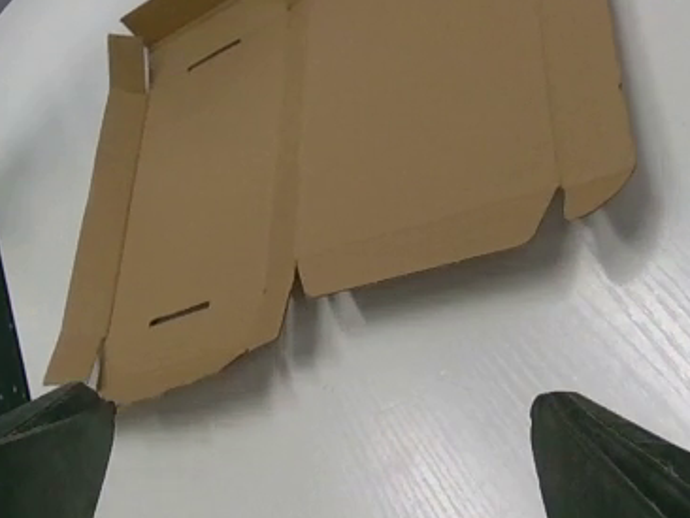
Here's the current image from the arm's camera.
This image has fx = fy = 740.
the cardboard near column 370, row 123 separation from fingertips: 27.2 centimeters
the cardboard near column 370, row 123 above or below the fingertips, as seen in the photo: above
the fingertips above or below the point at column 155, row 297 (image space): below
